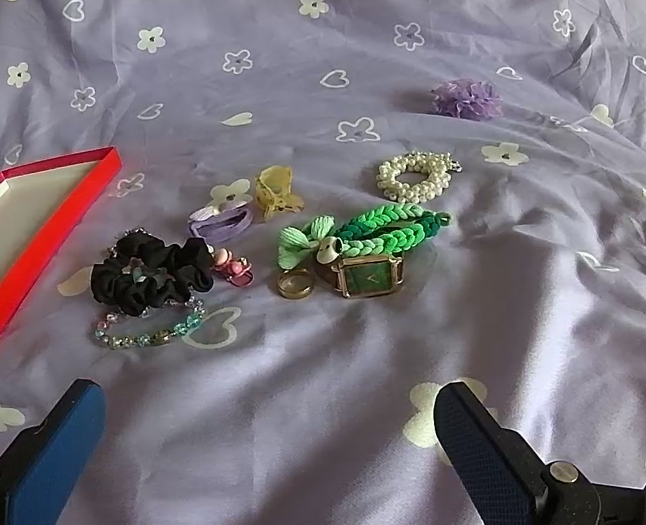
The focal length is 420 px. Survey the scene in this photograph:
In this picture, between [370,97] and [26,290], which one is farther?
[370,97]

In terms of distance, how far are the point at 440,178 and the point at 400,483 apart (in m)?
0.234

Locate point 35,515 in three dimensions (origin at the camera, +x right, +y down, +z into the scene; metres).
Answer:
(-0.055, 0.051, 0.057)

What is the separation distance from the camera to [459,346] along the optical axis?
0.193 m

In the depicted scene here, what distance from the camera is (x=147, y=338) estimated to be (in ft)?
0.742

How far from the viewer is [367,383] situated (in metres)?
0.187

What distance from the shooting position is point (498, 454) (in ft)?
0.261

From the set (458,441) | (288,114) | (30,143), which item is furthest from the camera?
(30,143)

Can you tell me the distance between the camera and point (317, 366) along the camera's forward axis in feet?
0.652

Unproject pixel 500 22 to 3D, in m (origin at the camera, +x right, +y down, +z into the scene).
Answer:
(0.263, -0.335, 0.489)

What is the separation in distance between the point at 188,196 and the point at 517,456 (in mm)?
342

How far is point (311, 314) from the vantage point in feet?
0.778

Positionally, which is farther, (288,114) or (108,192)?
(288,114)

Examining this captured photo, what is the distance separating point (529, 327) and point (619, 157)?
0.281m

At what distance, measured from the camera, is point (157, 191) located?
380 millimetres

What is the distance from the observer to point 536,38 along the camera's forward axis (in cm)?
49.0

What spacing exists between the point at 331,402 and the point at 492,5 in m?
0.574

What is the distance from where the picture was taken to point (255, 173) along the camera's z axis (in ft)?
1.201

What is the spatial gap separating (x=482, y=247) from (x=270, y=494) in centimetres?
19.5

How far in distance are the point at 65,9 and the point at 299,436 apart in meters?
0.670

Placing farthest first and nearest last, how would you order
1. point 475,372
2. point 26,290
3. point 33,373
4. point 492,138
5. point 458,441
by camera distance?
point 492,138, point 26,290, point 33,373, point 475,372, point 458,441

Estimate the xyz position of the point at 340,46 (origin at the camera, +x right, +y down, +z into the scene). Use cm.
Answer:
(3.2, -30.4, 53.9)

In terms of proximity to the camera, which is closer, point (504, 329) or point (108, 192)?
point (504, 329)
